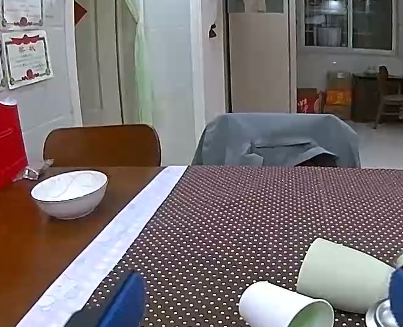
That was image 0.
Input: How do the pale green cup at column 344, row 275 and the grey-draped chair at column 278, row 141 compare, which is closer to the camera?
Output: the pale green cup
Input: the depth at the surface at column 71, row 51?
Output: approximately 1.64 m
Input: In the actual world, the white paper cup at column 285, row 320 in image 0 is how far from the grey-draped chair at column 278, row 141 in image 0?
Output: approximately 0.84 m
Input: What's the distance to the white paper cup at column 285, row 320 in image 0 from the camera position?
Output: approximately 0.32 m
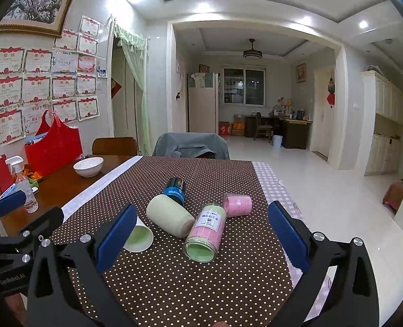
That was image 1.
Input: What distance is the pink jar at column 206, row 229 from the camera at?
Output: approximately 0.30 m
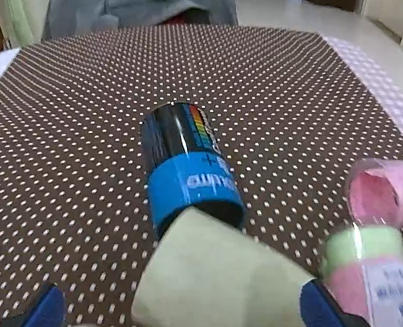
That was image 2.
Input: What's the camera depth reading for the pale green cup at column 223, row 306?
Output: approximately 0.13 m
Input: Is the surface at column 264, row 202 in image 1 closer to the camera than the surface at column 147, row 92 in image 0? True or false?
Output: true
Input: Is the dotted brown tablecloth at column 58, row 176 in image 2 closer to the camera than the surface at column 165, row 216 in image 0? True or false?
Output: true
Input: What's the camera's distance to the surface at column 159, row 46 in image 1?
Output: approximately 2.15 m
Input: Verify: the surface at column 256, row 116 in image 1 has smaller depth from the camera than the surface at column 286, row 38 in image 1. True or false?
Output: false
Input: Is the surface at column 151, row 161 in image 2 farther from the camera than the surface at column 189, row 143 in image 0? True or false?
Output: false
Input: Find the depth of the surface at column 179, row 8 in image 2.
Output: approximately 0.70 m
